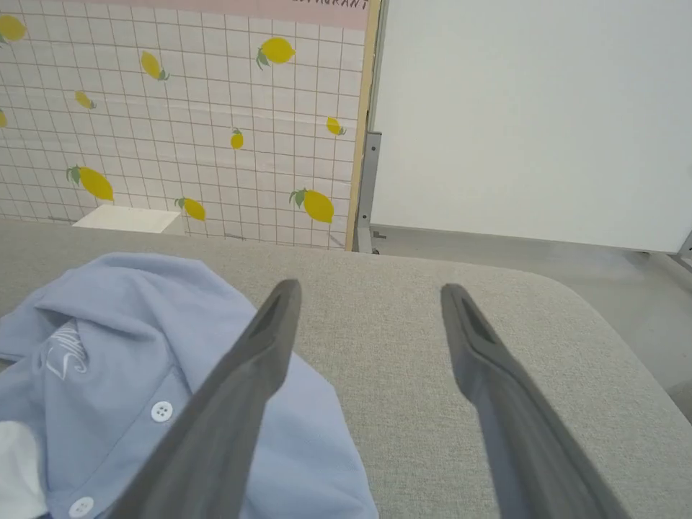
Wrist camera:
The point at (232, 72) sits 31 inches from the camera.
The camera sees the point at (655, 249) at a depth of 47 inches.
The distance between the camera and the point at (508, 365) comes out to 3 inches.
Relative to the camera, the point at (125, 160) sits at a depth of 36 inches.
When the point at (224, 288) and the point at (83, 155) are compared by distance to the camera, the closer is the point at (224, 288).
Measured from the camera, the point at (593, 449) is 10 inches away.
